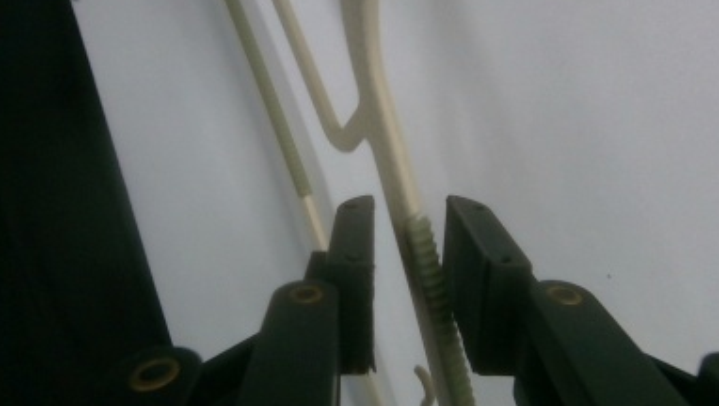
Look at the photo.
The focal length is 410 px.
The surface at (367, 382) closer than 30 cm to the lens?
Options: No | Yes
Yes
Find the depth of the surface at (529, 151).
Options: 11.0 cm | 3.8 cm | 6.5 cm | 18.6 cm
18.6 cm
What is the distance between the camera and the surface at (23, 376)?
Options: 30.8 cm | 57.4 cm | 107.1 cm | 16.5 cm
16.5 cm
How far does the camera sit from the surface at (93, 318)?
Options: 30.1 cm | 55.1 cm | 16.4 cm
16.4 cm
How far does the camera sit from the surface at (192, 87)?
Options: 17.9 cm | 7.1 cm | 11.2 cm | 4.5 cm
17.9 cm
